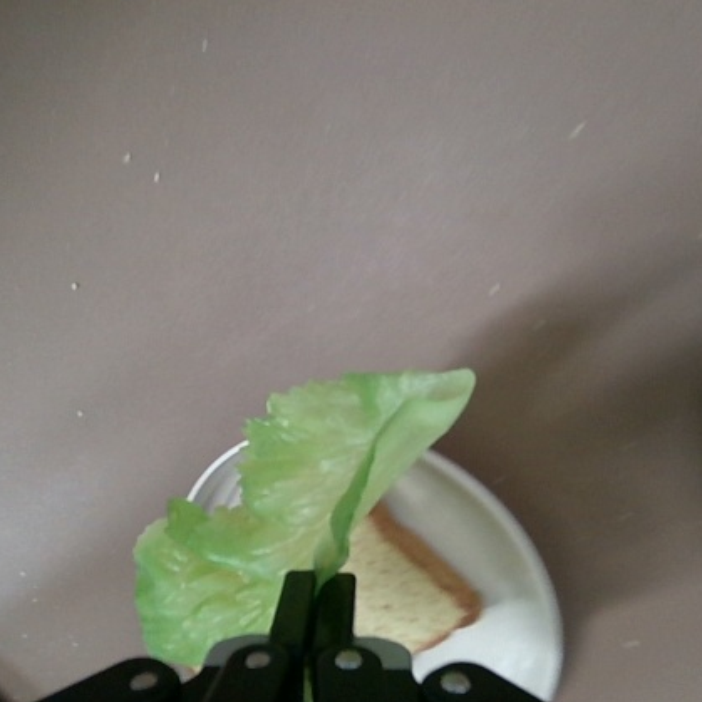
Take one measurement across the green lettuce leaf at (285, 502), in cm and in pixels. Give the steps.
Actual span ≈ 11.4 cm
Edge pixels: (147, 645), (412, 372)
Apparent span = √((412 - 147)² + (645 - 372)²) = 380 px
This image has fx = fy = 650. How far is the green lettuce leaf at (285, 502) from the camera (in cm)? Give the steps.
Distance from the camera = focal length · actual span / apparent span = 650 · 11.4 / 380 = 19.5 cm
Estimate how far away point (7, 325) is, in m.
0.376
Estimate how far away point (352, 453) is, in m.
0.185
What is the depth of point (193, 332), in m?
0.332
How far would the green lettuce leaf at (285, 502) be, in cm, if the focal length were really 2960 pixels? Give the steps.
Distance from the camera = focal length · actual span / apparent span = 2960 · 11.4 / 380 = 88.8 cm
